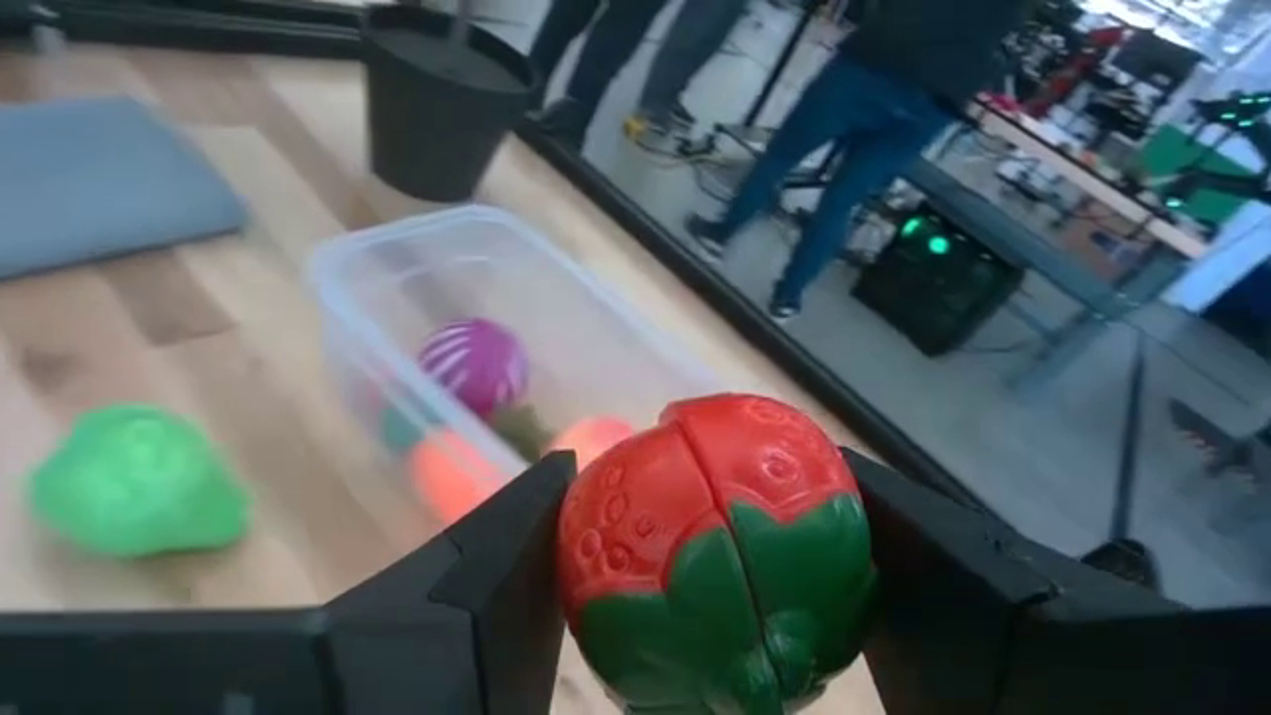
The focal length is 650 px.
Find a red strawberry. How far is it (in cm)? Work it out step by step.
Location: (717, 541)
Opposite edges: (557, 554), (870, 554)
Size in the image = 870 − 557 = 313 px
True size ≈ 3.9 cm
Distance from the camera = focal length × true size / size in the image = 650 × 3.9 / 313 = 8.1 cm
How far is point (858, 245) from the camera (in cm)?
316.8
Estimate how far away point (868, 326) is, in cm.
269.8
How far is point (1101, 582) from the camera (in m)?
0.062
